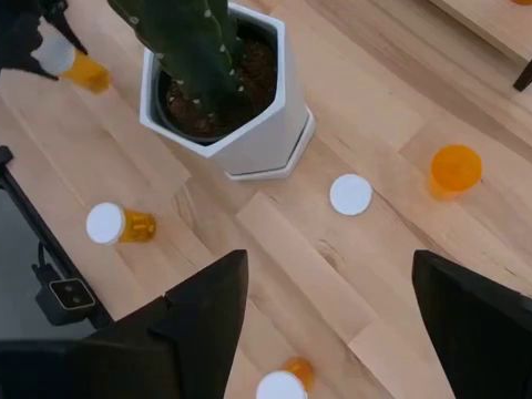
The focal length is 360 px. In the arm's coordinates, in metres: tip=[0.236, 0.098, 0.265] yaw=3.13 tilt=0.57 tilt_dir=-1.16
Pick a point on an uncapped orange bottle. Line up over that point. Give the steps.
Uncapped orange bottle: pixel (456, 170)
Going straight down, the gripper lands at: (380, 259)
Gap right in the image ≈ 0.071 m
Gap up in the image ≈ 0.078 m
Image right, in the arm's axes = (cos(yaw), sin(yaw)) = (cos(3.13), sin(3.13)) = (-1.000, 0.012)
Image up, in the arm's axes = (-sin(yaw), cos(yaw)) = (-0.012, -1.000)
Move = gap right × image right + gap up × image up = 0.071 × (-1.000, 0.012) + 0.078 × (-0.012, -1.000) = (-0.072, -0.077) m
New position = tip + move = (0.236, 0.098) + (-0.072, -0.077) = (0.164, 0.021) m
Length of the move = √((-0.072)² + (-0.077)²) = 0.105 m
Lined up already (within 0.02 m)? 0.105 ≥ 0.02, so no
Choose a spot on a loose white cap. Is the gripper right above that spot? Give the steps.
Loose white cap: pixel (350, 196)
Going straight down, the gripper lands at: (380, 259)
Gap right in the image ≈ -0.029 m
Gap up in the image ≈ 0.069 m
Image right, in the arm's axes = (cos(yaw), sin(yaw)) = (cos(3.13), sin(3.13)) = (-1.000, 0.012)
Image up, in the arm's axes = (-sin(yaw), cos(yaw)) = (-0.012, -1.000)
Move = gap right × image right + gap up × image up = -0.029 × (-1.000, 0.012) + 0.069 × (-0.012, -1.000) = (0.028, -0.069) m
New position = tip + move = (0.236, 0.098) + (0.028, -0.069) = (0.264, 0.029) m
Length of the move = √(0.028² + (-0.069)²) = 0.074 m
Lined up (within 0.02 m)? 0.074 ≥ 0.02, so no
